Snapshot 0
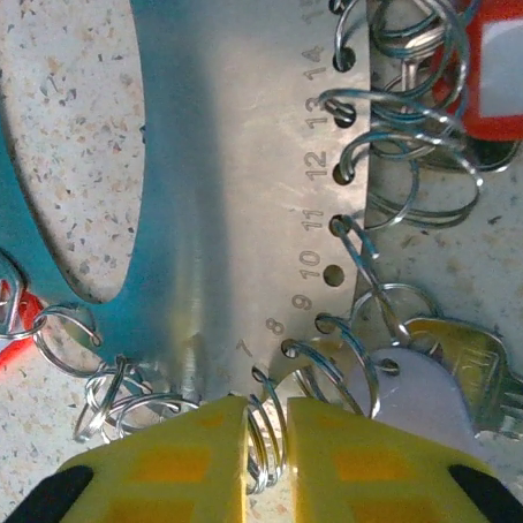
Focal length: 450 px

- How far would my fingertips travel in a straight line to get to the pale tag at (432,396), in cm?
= 3.3
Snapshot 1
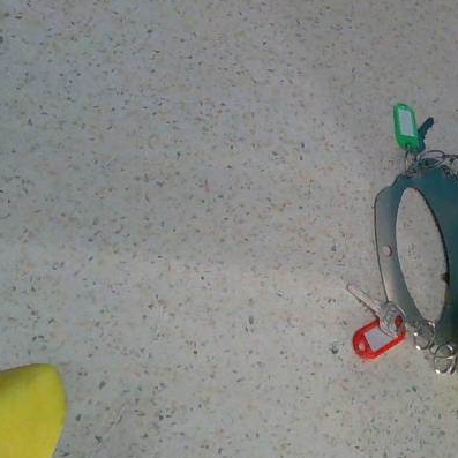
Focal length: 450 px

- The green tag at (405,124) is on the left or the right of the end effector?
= right
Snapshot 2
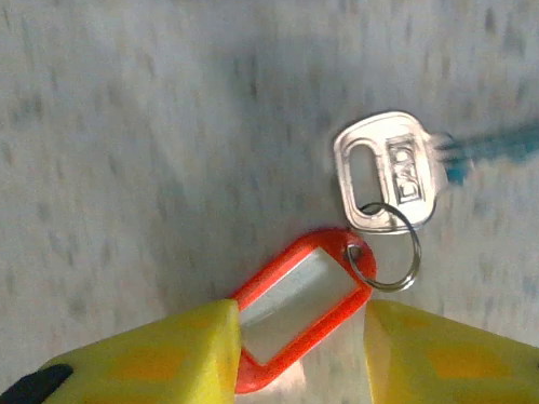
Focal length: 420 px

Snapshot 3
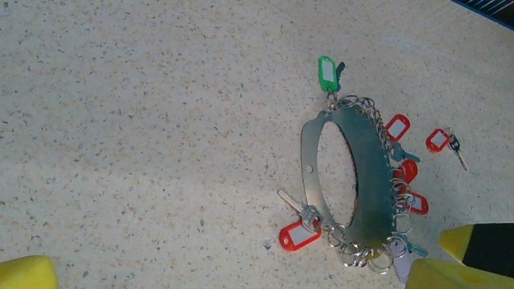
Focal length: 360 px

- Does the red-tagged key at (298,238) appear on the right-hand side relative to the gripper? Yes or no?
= Yes
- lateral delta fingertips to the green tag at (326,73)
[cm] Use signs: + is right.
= 10.9
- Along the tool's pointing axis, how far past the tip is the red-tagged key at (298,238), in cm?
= 18.7
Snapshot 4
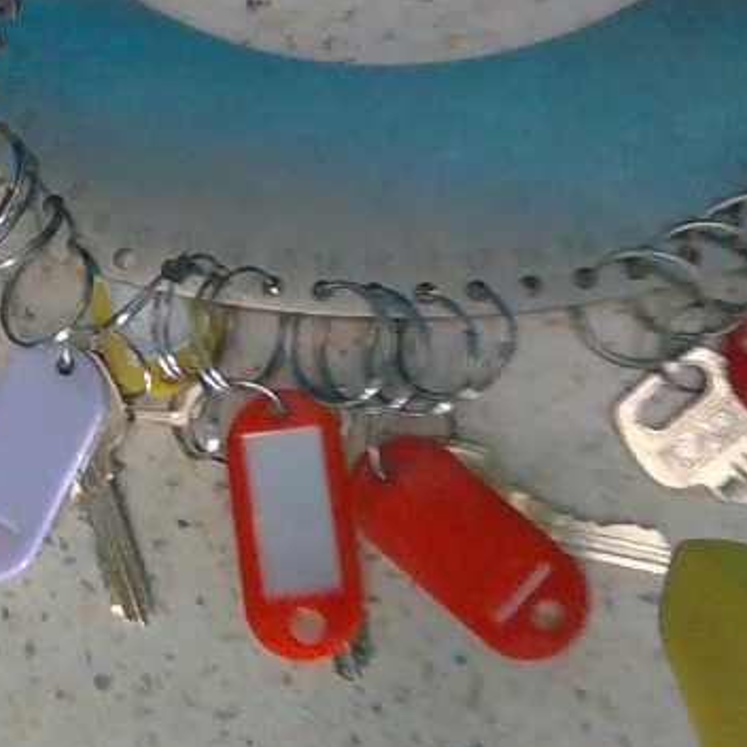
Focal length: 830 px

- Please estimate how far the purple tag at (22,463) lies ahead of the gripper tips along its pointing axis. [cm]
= 6.0
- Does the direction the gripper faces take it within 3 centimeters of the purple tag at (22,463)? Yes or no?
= No
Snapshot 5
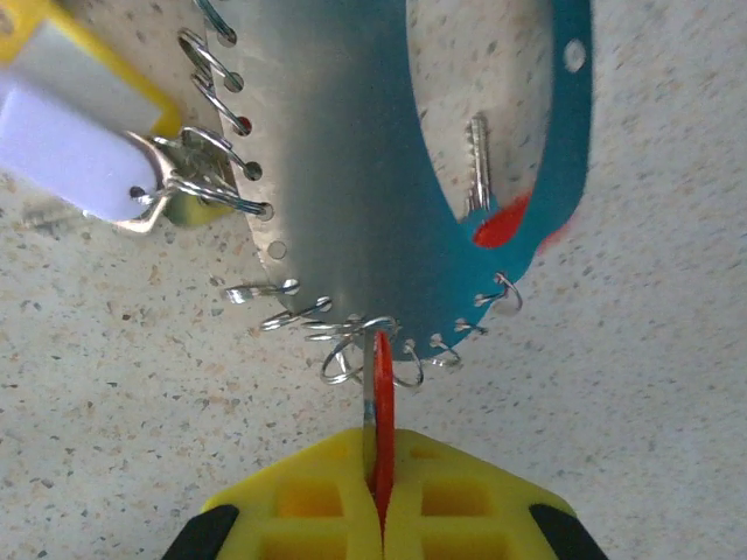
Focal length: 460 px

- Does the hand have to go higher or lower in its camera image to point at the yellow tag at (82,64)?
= up
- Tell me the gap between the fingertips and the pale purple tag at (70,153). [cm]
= 9.9
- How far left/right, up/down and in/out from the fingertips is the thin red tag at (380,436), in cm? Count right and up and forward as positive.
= [-0.1, 1.9, -1.4]
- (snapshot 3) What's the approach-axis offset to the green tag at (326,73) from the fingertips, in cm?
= 33.7
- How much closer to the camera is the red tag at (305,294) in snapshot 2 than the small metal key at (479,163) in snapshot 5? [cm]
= 6.4
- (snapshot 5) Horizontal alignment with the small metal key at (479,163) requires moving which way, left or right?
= right
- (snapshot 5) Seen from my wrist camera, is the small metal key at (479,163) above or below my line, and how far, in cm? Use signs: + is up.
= 3.9
